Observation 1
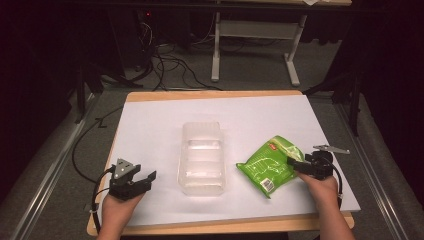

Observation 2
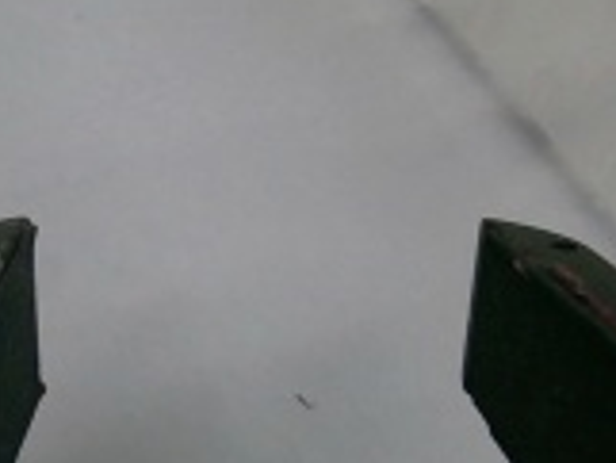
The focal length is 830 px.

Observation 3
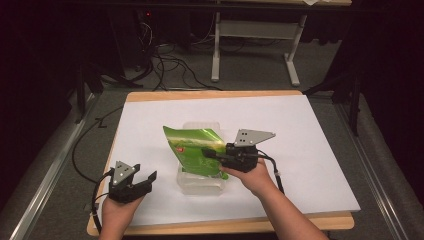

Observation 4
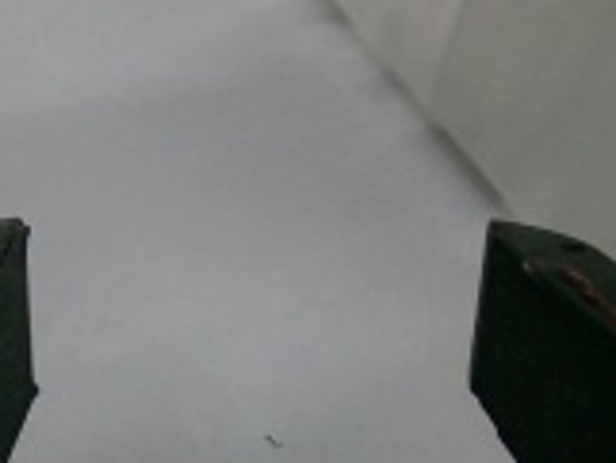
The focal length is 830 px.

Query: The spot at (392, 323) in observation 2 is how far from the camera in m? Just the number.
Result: 0.181
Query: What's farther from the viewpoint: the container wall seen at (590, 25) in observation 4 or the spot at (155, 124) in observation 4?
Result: spot at (155, 124) in observation 4
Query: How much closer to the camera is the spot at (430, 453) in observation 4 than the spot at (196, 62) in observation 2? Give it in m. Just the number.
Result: 0.034
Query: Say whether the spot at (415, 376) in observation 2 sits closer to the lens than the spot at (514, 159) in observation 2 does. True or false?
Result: True.
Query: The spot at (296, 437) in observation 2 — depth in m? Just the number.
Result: 0.161
